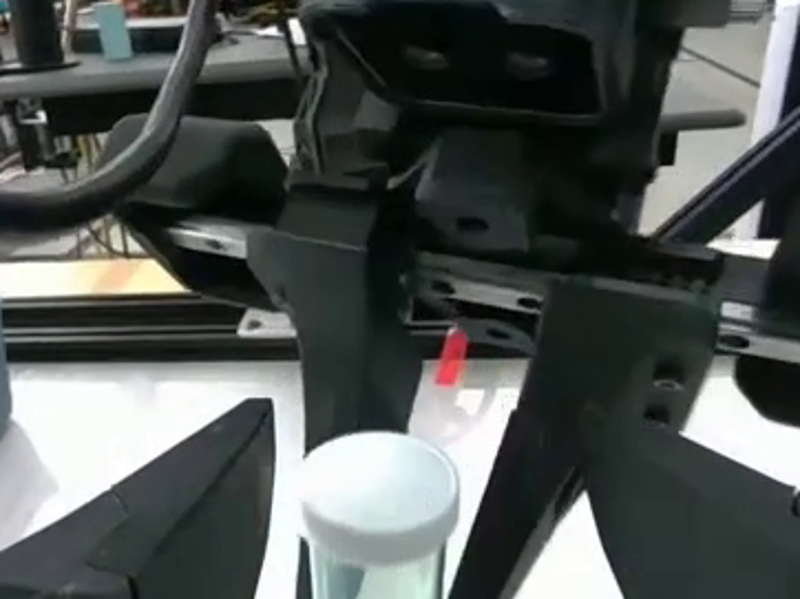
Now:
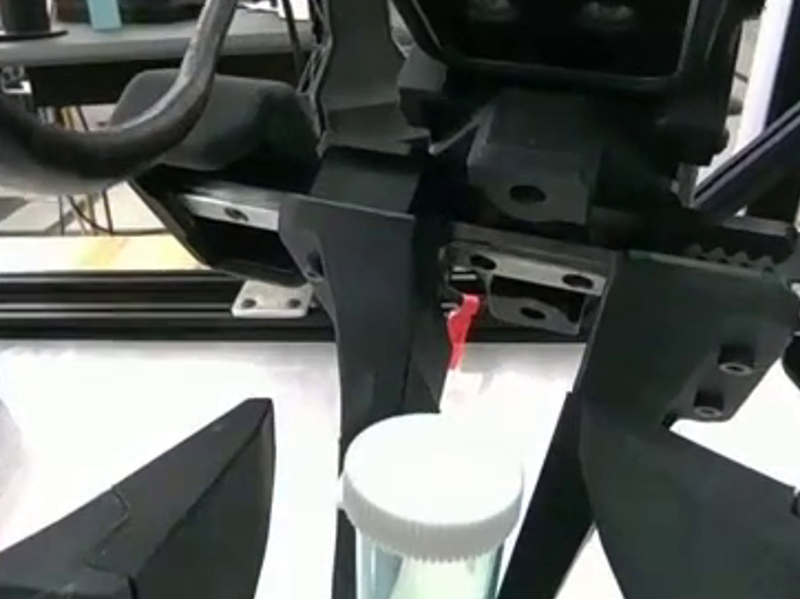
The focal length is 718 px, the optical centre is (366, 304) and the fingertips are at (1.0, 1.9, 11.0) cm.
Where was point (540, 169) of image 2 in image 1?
[480, 202]
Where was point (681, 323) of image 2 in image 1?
[615, 343]
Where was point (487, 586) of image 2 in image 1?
[433, 593]
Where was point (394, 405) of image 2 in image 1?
[352, 423]
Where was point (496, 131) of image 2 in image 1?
[439, 168]
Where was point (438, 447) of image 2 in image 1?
[381, 463]
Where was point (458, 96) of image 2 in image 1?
[412, 133]
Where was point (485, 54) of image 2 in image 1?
[431, 96]
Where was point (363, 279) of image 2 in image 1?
[323, 306]
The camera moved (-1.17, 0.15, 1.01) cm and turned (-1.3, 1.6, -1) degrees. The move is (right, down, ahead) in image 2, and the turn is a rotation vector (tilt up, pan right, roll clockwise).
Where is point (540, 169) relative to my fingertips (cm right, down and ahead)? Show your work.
Same point in image 1: (480, 202)
Lens distortion: small
Without the rotation = (480, 202) rotated by (1.3, -1.6, 1) degrees = (462, 188)
Shift in x = 462 - 540 = -78 px
Pixels from centre = 462 - 366 = 96 px
Depth = (focal length × move right - pixels from centre × move ahead) / shift = (718 × (-1.17) - 96 × 1.01) / (-78) = (-840.06 - 96.96) / (-78) = -937.02 / (-78) = 12.0 cm
Right of the camera = (x - centre x) × depth / focal length = (540 - 366) × 12.0 / 718 = 2.9 cm
Down from the camera = (y - centre y) × depth / focal length = (169 - 304) × 12.0 / 718 = -2.3 cm
From the fingertips = (right, down, depth) - fingertips = (2.9, -2.3, 12.0) - (1.0, 1.9, 11.0) = (1.9, -4.2, 1.0) cm
Between the fingers? no
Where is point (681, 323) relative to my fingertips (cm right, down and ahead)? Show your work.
Same point in image 1: (615, 343)
Lens distortion: small
Without the rotation = (615, 343) rotated by (1.3, -1.6, 1) degrees = (592, 331)
Shift in x = 592 - 681 = -89 px
Pixels from centre = 592 - 366 = 226 px
Depth = (focal length × move right - pixels from centre × move ahead) / shift = (718 × (-1.17) - 226 × 1.01) / (-89) = (-840.06 - 228.26) / (-89) = -1068.32 / (-89) = 12.0 cm
Right of the camera = (x - centre x) × depth / focal length = (681 - 366) × 12.0 / 718 = 5.3 cm
Down from the camera = (y - centre y) × depth / focal length = (323 - 304) × 12.0 / 718 = 0.3 cm
From the fingertips = (right, down, depth) - fingertips = (5.3, 0.3, 12.0) - (1.0, 1.9, 11.0) = (4.3, -1.6, 1.0) cm
Between the fingers? no
